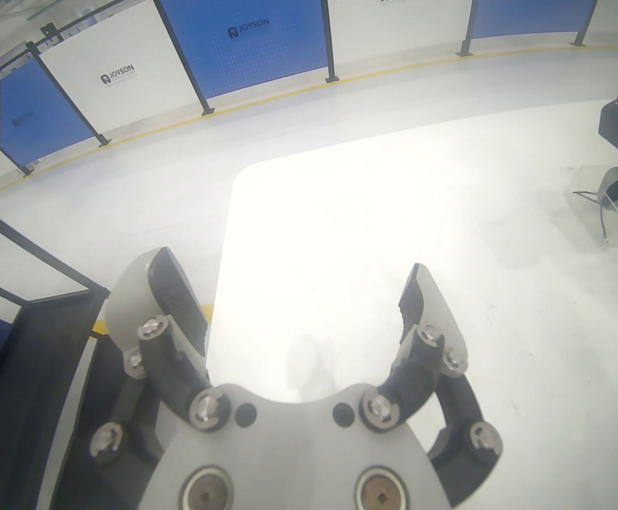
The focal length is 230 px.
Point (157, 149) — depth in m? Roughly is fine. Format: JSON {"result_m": 2.3}
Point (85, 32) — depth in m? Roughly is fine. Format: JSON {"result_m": 1.9}
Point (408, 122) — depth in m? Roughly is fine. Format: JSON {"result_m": 1.7}
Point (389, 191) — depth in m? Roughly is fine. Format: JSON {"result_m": 0.3}
